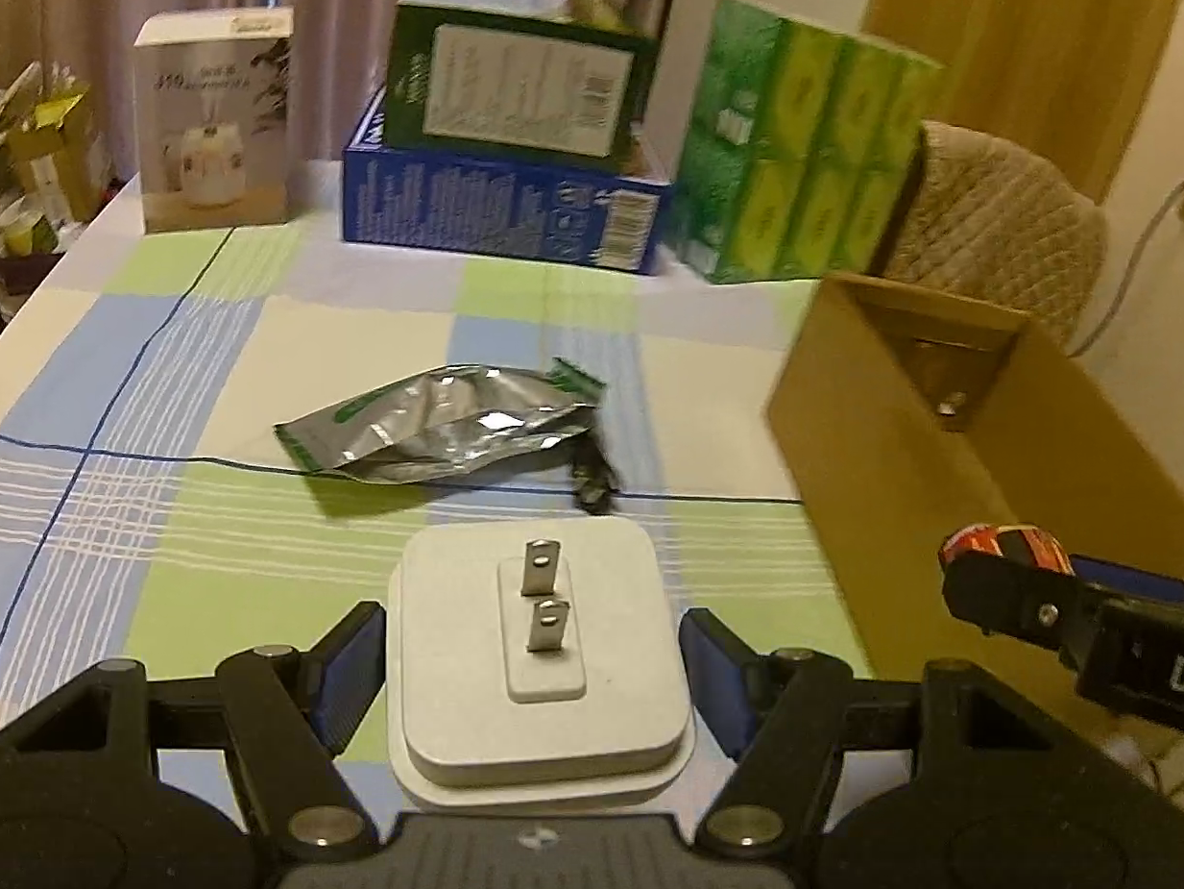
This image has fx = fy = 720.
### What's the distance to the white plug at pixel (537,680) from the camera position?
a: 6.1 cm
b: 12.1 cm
b: 12.1 cm

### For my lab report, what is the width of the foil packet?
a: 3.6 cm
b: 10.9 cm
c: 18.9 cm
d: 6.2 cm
d: 6.2 cm

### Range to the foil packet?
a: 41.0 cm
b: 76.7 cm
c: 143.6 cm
a: 41.0 cm

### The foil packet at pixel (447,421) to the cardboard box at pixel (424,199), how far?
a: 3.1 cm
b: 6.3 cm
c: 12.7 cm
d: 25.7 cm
d: 25.7 cm

